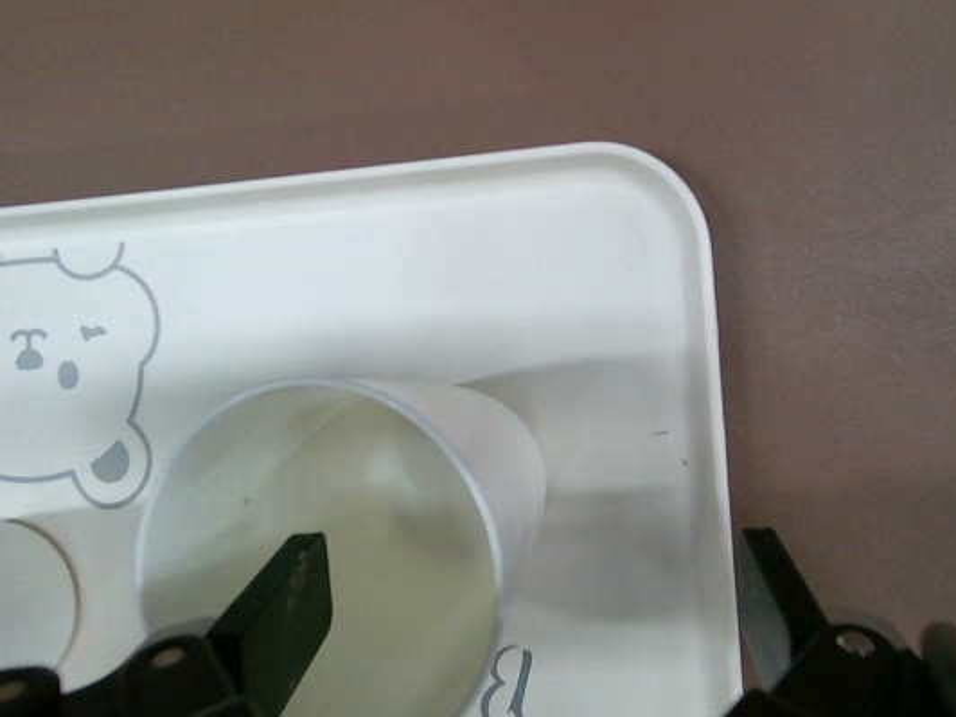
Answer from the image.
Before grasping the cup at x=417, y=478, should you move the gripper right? no
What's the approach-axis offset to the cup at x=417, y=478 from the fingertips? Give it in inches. 1.9
